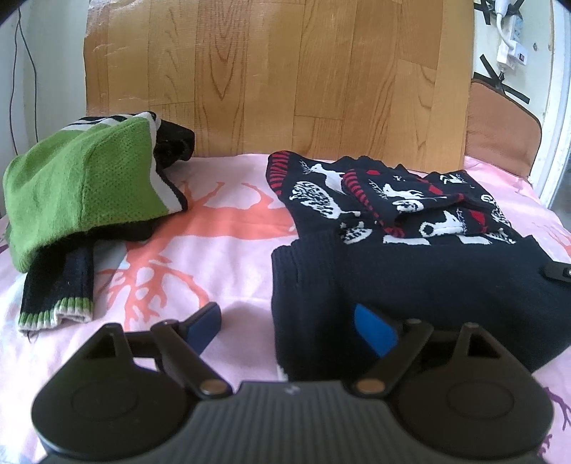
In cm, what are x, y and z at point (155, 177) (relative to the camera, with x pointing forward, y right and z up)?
(21.7, -12.6, 6.2)

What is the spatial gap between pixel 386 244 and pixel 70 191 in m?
0.255

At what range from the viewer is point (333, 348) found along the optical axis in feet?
0.428

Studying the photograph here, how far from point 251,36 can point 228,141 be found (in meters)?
0.188

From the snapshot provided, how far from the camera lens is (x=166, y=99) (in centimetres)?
36.0

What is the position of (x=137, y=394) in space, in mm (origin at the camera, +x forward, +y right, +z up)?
(50, -38, -37)

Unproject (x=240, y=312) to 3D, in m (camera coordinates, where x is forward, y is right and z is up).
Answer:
(0.155, -0.031, -0.041)

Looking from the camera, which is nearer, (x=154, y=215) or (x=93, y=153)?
(x=93, y=153)

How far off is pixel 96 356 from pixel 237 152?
0.422m

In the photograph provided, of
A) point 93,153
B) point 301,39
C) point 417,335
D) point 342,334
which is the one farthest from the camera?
point 301,39

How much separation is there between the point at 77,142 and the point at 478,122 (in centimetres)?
65.8

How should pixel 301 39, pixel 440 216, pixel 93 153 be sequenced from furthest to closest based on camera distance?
1. pixel 301 39
2. pixel 440 216
3. pixel 93 153

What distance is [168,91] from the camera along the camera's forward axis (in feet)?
1.157

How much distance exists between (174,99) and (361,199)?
1.143ft

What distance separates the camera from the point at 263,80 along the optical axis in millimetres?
370

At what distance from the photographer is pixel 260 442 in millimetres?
41

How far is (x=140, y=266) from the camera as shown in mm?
175

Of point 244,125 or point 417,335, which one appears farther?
point 244,125

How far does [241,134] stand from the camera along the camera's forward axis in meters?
0.420

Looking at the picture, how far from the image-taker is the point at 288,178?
0.898ft

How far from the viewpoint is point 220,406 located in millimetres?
51

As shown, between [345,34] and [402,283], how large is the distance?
0.405 metres

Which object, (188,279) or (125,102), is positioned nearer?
(188,279)
